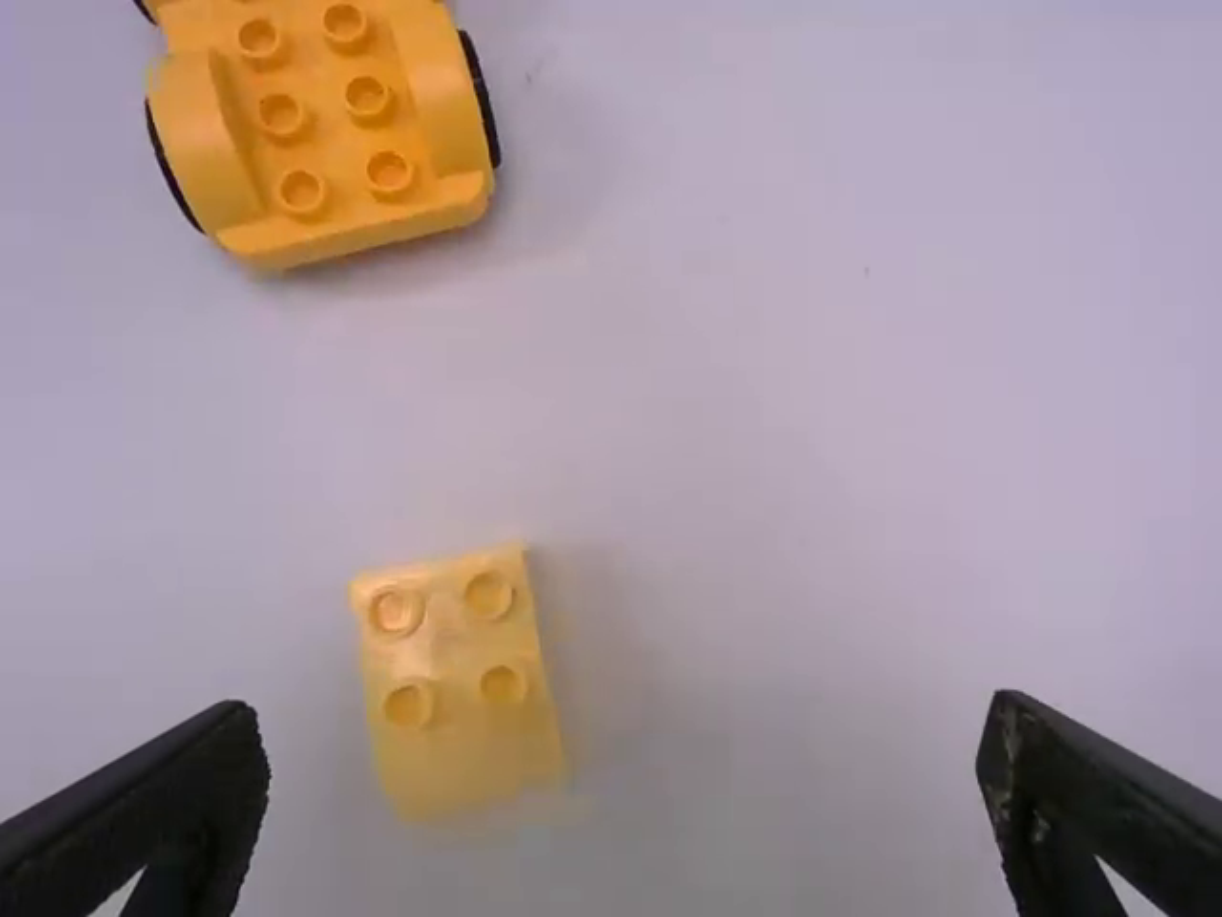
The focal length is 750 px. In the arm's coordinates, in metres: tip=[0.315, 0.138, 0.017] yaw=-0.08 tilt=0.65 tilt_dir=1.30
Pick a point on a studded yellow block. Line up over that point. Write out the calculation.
Studded yellow block: at (464, 734)
Going straight down, the gripper lands at: (580, 692)
Gap right in the image ≈ -0.021 m
Gap up in the image ≈ -0.005 m
Image right, in the arm's axes = (cos(yaw), sin(yaw)) = (cos(-0.08), sin(-0.08)) = (0.997, -0.080)
Image up, in the arm's axes = (-sin(yaw), cos(yaw)) = (0.080, 0.997)
Move = gap right · image right + gap up · image up = -0.021 · (0.997, -0.080) + (-0.005) · (0.080, 0.997) = (-0.021, -0.003) m
Goal = tip + move = (0.315, 0.138) + (-0.021, -0.003) = (0.294, 0.135) m
Length of the move = √((-0.021)² + (-0.003)²) = 0.021 m
Already lined up (within 0.02 m)? 0.021 ≥ 0.02, so no
